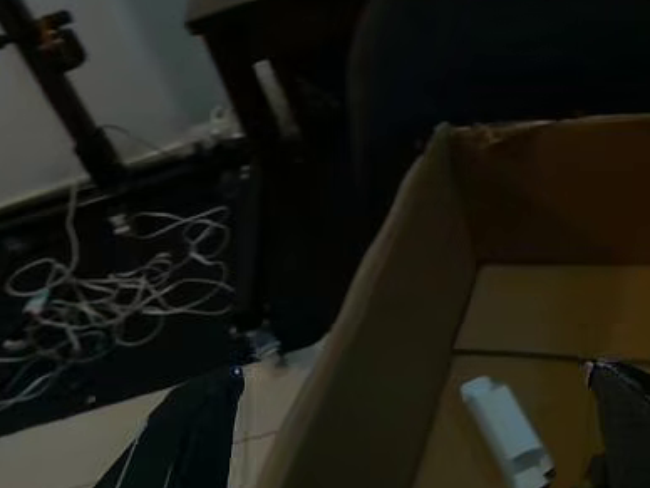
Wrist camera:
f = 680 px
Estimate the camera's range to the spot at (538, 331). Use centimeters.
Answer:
62.6 cm
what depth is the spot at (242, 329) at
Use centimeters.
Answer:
123.4 cm
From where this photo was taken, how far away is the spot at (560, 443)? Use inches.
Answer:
20.8 in
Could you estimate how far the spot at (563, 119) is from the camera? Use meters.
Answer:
0.594 m
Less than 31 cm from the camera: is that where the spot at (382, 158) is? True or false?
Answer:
False
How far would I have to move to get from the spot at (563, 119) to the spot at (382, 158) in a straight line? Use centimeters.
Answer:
17.4 cm
